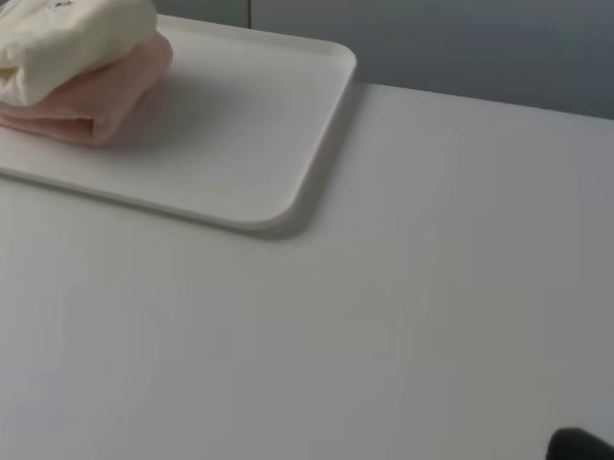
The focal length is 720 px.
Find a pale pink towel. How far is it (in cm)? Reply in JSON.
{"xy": [83, 112], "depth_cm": 52.2}
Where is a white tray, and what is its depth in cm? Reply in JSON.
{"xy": [218, 150], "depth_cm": 57.3}
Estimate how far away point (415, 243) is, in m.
0.52
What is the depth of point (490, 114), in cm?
59.5
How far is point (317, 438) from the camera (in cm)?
40.8
